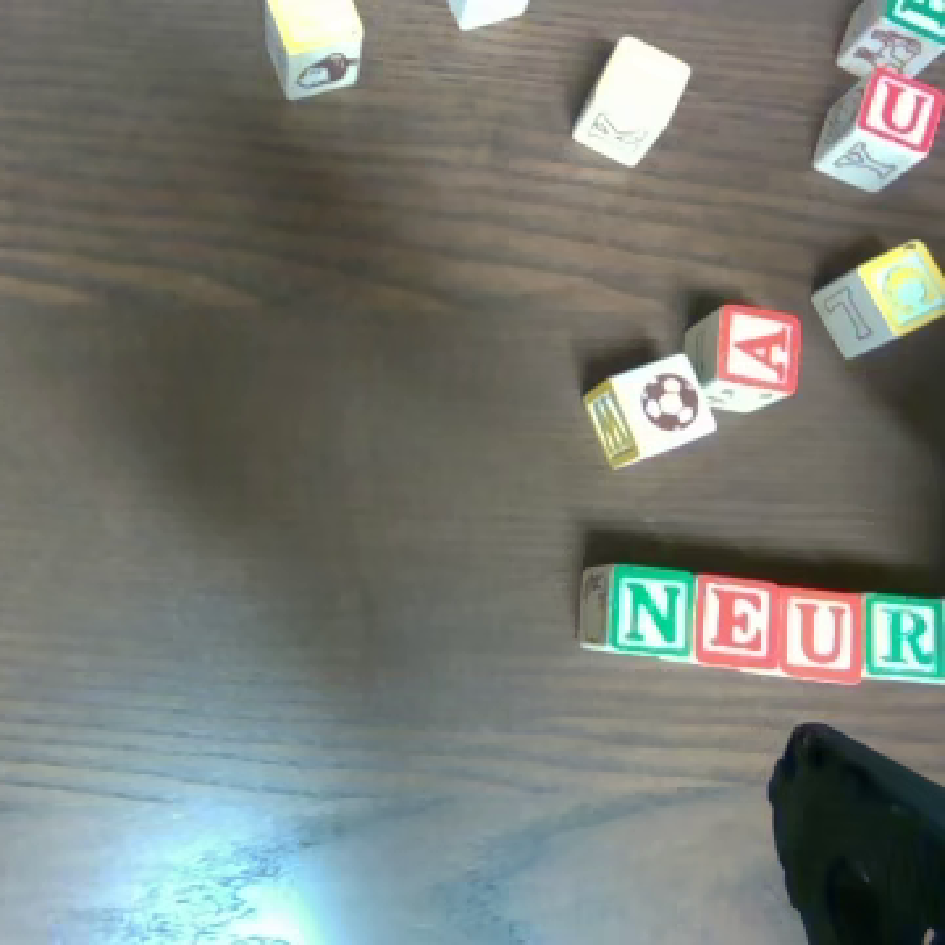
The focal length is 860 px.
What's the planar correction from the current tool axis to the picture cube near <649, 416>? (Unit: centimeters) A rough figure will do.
right by 11, then down by 4

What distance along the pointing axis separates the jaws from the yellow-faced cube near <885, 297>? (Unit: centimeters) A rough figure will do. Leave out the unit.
24

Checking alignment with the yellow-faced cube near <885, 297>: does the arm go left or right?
right

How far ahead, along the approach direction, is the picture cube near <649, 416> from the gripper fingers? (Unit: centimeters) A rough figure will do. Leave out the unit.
21

